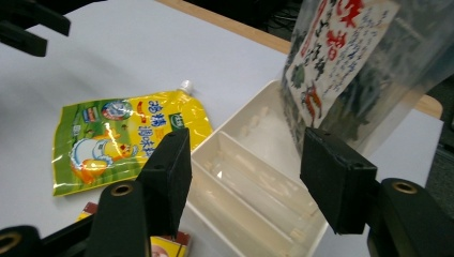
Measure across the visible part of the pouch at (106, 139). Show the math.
True span ≈ 20.3 cm
Edges: (52, 154), (205, 114)
Span in the image = √((205 − 52)² + (154 − 114)²) = 158 px
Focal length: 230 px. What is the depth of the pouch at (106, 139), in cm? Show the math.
Distance = focal length × true span / span in the image = 230 × 20.3 / 158 = 29.6 cm
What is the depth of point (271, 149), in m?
0.32
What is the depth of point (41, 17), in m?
0.30
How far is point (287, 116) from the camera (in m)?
0.29
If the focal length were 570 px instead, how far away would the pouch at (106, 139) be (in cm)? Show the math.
Distance = focal length × true span / span in the image = 570 × 20.3 / 158 = 73.2 cm
